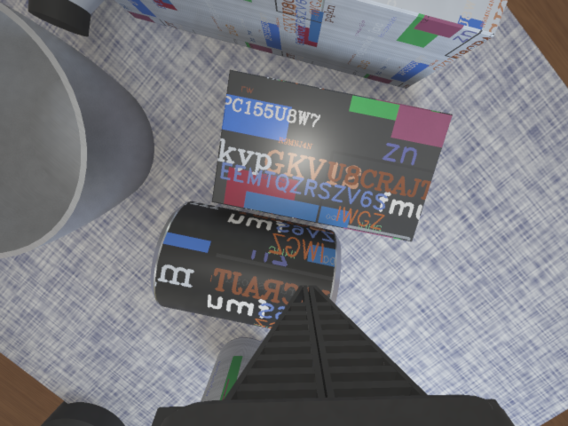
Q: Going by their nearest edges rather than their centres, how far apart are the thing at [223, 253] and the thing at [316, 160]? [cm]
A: About 0.5 cm
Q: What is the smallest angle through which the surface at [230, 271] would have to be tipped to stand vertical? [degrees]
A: About 73°
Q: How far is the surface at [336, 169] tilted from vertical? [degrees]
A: About 90°
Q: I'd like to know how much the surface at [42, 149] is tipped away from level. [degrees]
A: About 0°
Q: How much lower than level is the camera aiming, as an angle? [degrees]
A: About 77°
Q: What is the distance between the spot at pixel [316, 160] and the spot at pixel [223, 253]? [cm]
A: About 7.9 cm
